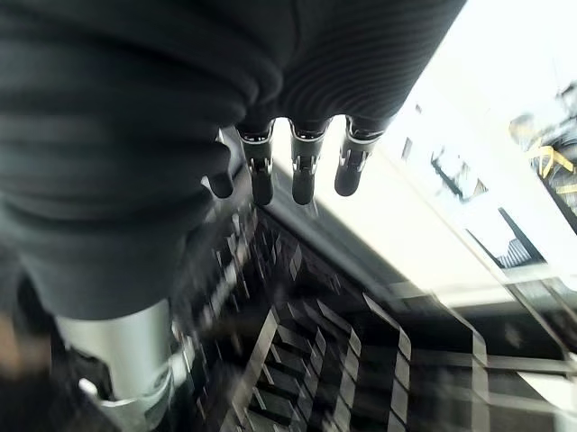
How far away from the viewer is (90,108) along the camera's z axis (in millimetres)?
44

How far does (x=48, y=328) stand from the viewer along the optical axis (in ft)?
0.415

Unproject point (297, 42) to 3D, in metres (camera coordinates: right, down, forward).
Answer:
(0.005, -0.039, 0.059)

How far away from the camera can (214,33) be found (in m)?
0.046

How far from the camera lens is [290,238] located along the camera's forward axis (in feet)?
0.691

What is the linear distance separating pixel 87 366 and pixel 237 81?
11.5 centimetres

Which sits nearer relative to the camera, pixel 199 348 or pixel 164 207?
pixel 164 207

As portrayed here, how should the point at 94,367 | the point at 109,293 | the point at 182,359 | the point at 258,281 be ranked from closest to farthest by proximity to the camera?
the point at 109,293 → the point at 94,367 → the point at 182,359 → the point at 258,281

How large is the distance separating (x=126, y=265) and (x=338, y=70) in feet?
0.219

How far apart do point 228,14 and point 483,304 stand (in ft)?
1.173

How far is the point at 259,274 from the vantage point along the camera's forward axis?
0.628 ft

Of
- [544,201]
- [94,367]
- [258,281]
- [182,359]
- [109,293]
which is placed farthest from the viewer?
[544,201]

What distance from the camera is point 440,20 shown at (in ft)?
0.188

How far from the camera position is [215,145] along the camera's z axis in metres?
0.064

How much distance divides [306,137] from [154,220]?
82 millimetres

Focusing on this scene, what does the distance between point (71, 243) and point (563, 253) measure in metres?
0.694

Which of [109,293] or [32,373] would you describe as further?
[32,373]

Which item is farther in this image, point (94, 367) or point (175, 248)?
point (94, 367)

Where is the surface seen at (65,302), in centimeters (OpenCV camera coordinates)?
(-4.7, 1.6, 6.5)

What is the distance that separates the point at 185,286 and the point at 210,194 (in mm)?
102

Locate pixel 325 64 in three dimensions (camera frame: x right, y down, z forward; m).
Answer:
(0.012, -0.039, 0.067)

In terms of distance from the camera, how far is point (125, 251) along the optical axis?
0.196 feet

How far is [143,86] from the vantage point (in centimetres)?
4.5
